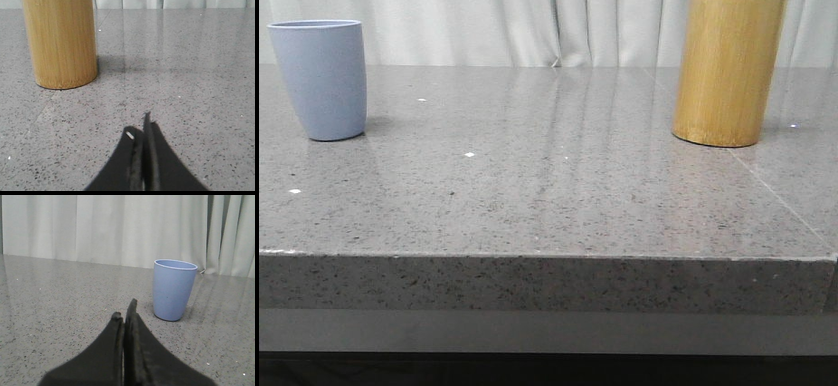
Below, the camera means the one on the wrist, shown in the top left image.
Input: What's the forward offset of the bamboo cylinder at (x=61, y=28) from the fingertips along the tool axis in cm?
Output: 21.3 centimeters
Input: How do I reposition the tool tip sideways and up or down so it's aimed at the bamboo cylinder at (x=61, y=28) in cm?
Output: 8.8 centimeters left, 0.3 centimeters up
